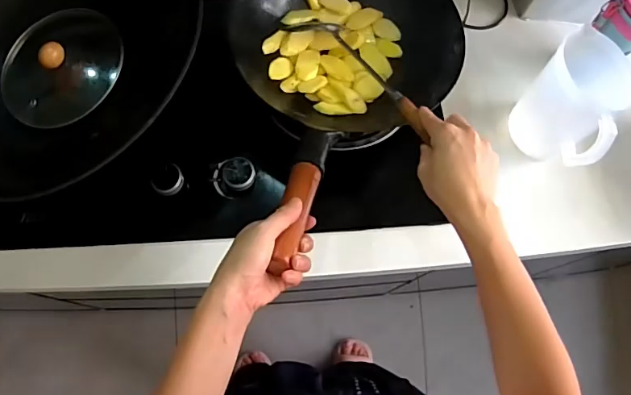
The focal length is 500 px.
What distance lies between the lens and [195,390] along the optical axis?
0.418 meters

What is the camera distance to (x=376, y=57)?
70.8cm

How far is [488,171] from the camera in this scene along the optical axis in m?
0.463

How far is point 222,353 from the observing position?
44.1 cm

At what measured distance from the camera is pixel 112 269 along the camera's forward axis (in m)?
0.696

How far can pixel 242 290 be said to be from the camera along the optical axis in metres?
0.449

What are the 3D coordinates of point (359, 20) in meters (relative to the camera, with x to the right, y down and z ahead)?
(0.070, -0.267, 0.714)

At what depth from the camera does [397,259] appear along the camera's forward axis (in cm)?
70.1

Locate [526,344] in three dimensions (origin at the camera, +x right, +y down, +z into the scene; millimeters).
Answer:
(184, 123, 387)

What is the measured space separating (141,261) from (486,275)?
0.497m

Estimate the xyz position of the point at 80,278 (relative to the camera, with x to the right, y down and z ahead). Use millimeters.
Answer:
(-352, 122, 679)

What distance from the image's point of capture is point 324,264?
0.692 meters

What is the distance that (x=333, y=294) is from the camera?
55.72 inches
